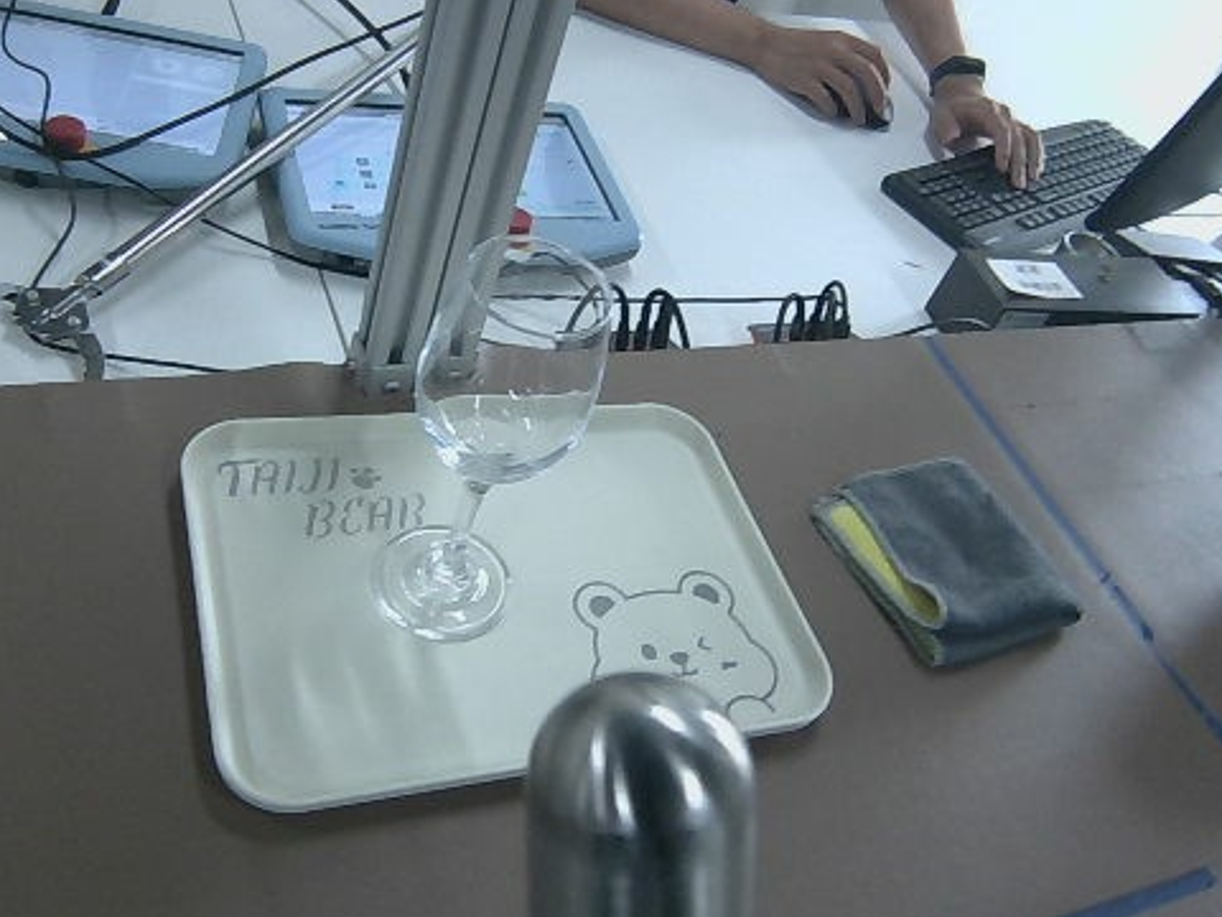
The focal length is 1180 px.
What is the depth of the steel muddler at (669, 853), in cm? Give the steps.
True size ≈ 2.7 cm
Edge pixels: (528, 853), (752, 853)
Size in the image = 752 − 528 = 224 px
Distance = focal length × true size ÷ size in the image = 1180 × 2.7 ÷ 224 = 14.2 cm
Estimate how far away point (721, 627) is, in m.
0.62
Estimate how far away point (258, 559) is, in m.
0.58
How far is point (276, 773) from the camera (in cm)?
50.2
